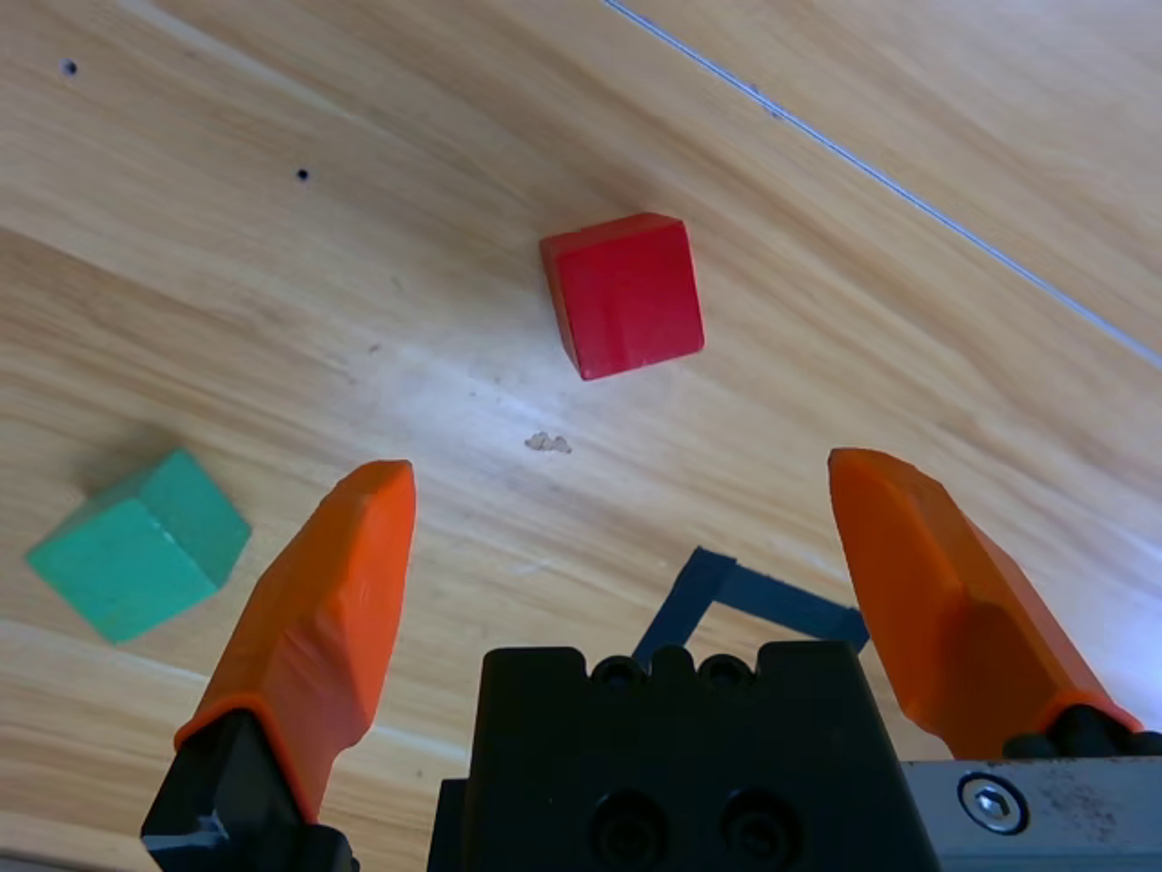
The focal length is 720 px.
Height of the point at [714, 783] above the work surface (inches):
8
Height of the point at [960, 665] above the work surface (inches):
7
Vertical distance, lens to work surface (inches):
10
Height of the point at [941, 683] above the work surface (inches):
7
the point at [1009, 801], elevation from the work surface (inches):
8
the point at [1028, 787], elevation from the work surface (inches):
8
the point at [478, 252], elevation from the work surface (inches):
0
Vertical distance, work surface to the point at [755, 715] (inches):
8
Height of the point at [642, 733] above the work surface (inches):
8
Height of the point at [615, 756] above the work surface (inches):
8
